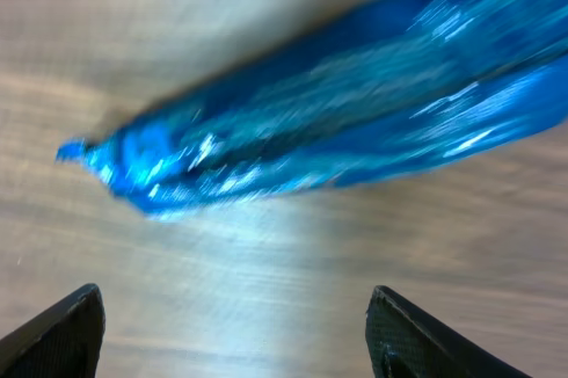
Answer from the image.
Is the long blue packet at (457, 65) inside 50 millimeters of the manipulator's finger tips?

nope

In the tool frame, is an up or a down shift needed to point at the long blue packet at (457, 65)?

up

